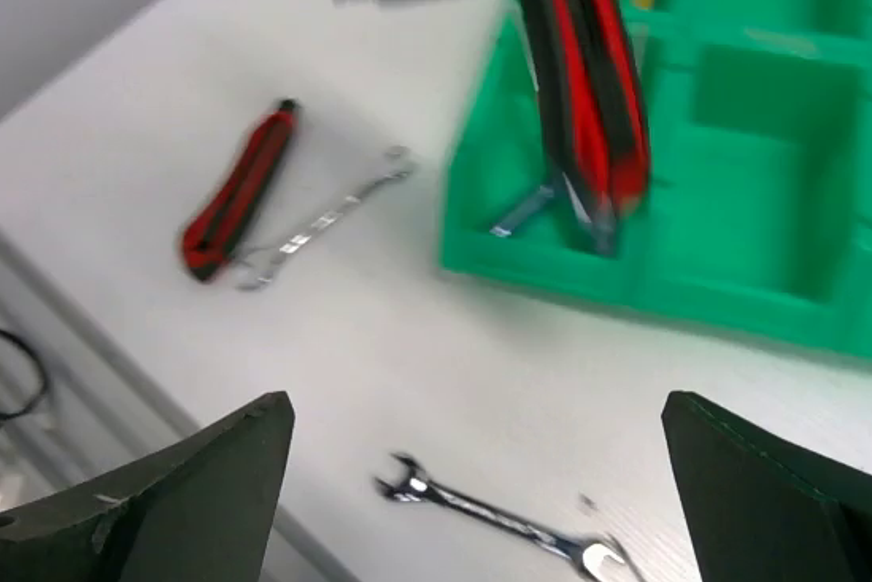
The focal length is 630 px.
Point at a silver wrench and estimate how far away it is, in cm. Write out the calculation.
Position in the image: (588, 552)
Edge pixels: (401, 478), (603, 565)
Apparent size = sqrt((603 - 401)**2 + (565 - 478)**2) = 220 px
Real size ~ 12.5 cm
Depth = focal length * real size / apparent size = 630 * 12.5 / 220 = 35.8 cm
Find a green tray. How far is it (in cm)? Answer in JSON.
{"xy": [810, 217], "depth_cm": 40.8}
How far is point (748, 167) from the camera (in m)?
0.440
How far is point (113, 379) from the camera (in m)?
0.417
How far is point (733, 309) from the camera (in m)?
0.364
